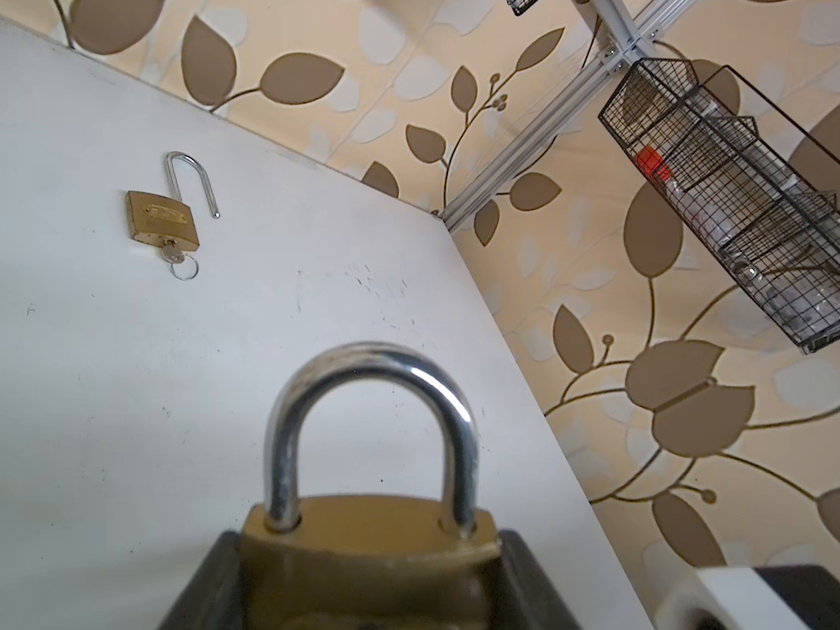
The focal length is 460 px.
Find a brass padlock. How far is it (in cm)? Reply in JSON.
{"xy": [369, 577], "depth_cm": 7.6}
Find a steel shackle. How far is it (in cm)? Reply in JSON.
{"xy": [355, 361], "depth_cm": 7.9}
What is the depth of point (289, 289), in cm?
48.4
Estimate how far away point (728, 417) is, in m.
0.608
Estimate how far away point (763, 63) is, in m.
0.634
